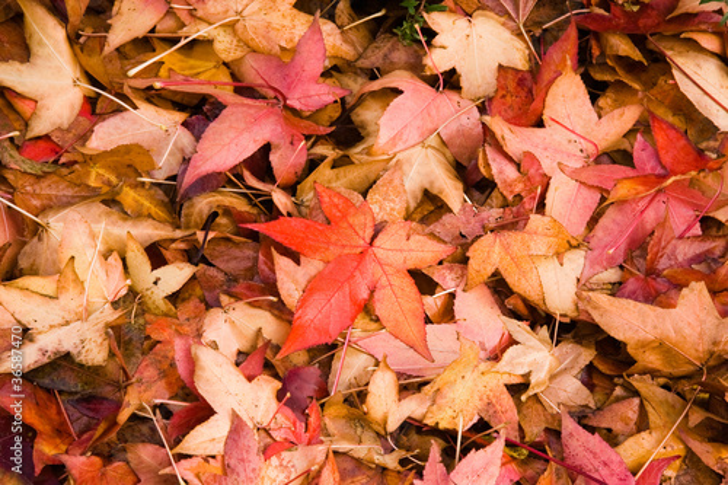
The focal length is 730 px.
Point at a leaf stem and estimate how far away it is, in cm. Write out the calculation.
Location: (223, 83)
Edge pixels: (156, 82), (283, 92)
Apparent span = √((283 - 156)² + (92 - 82)²) = 127 px
Real span ≈ 7.3 cm
Distance = focal length × real span / apparent span = 730 × 7.3 / 127 = 42.0 cm
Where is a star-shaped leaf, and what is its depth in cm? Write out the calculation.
Location: (355, 273)
Edge pixels: (248, 225), (424, 315)
Apparent span = √((424 - 248)² + (315 - 225)²) = 198 px
Real span ≈ 10.6 cm
Distance = focal length × real span / apparent span = 730 × 10.6 / 198 = 39.1 cm
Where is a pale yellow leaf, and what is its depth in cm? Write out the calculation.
Location: (473, 50)
Edge pixels: (427, 21), (526, 69)
Apparent span = √((526 - 427)² + (69 - 21)²) = 110 px
Real span ≈ 6.5 cm
Distance = focal length × real span / apparent span = 730 × 6.5 / 110 = 43.1 cm
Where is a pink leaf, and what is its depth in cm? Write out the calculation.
Location: (427, 117)
Edge pixels: (358, 93), (482, 137)
Apparent span = √((482 - 358)² + (137 - 93)²) = 132 px
Real span ≈ 7.7 cm
Distance = focal length × real span / apparent span = 730 × 7.7 / 132 = 42.6 cm
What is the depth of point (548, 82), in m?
0.425
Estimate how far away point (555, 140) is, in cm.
42.3
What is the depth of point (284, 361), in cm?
41.7
